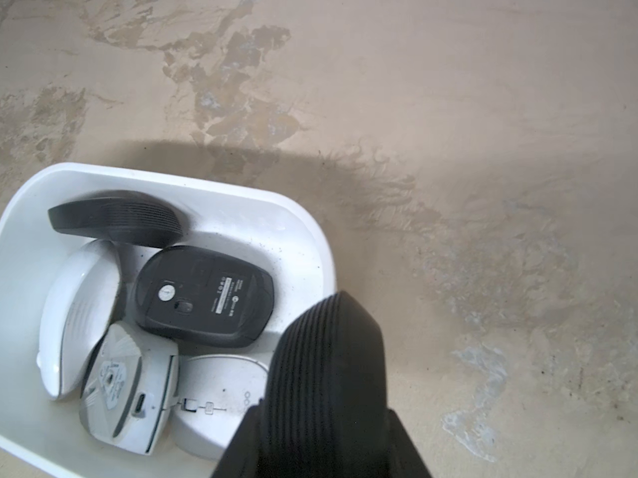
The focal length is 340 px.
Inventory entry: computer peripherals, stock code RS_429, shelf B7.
<question>Estimate how far from the lens the black ribbed mouse at pixel x=325, y=382 is.</question>
<answer>74mm</answer>
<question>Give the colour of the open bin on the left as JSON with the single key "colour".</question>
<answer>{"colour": "white"}</answer>
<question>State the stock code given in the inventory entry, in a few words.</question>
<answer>Stock code RS_429</answer>
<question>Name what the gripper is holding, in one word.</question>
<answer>Mouse</answer>
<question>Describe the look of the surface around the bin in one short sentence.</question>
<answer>It is beige with worn, patchy stains and flaked areas.</answer>
